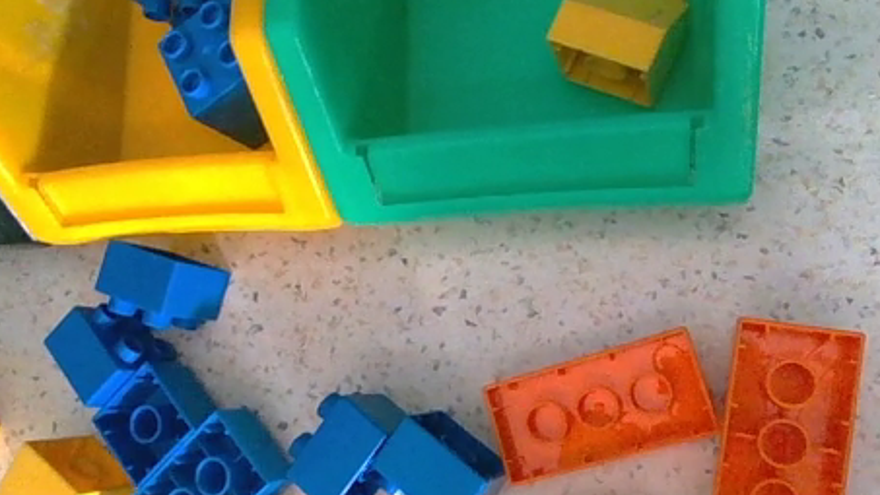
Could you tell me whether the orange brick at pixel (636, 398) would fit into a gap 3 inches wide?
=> Yes.
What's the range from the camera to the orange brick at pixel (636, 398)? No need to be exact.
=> Approximately 9 inches.
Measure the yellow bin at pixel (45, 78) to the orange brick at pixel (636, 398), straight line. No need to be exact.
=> Approximately 9 inches.
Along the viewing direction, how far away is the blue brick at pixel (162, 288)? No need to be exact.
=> Approximately 10 inches.
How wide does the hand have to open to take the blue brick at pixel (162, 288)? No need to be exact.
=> Approximately 1 inch.
